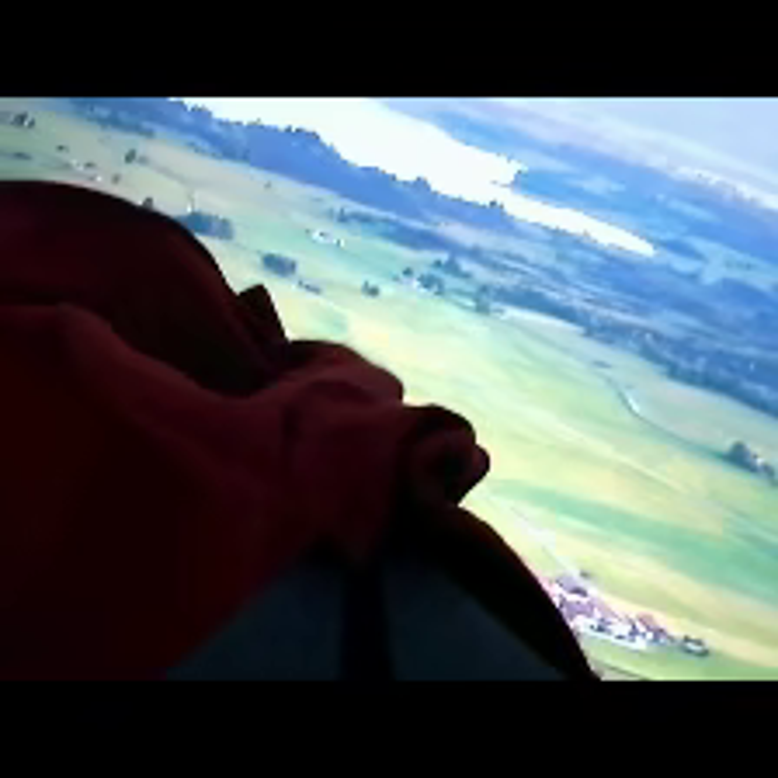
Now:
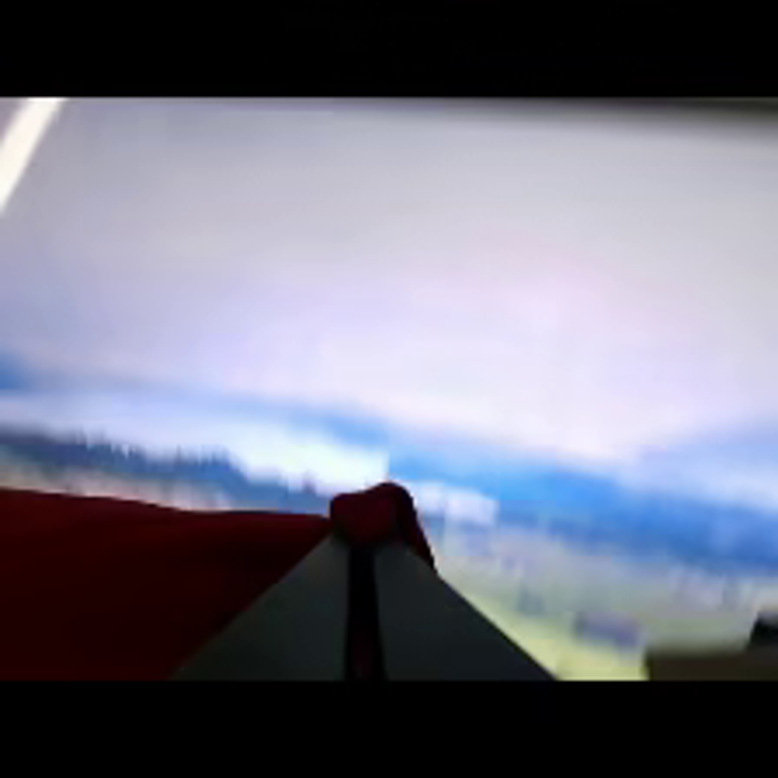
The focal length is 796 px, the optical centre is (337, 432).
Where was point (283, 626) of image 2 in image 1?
on the gripper
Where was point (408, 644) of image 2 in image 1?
on the gripper
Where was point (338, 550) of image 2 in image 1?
on the gripper
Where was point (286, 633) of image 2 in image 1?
on the gripper
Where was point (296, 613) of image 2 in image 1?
on the gripper
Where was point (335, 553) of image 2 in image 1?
on the gripper
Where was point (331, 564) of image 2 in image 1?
on the gripper
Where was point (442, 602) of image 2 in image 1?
on the gripper
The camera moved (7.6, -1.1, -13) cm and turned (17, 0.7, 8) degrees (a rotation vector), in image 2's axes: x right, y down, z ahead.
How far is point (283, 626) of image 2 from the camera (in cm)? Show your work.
In image 1: it moves with the camera, so can't triangulate
Depth by eye ≈ 12.2 cm
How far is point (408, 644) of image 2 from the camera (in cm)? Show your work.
In image 1: it moves with the camera, so can't triangulate
Depth by eye ≈ 11.1 cm
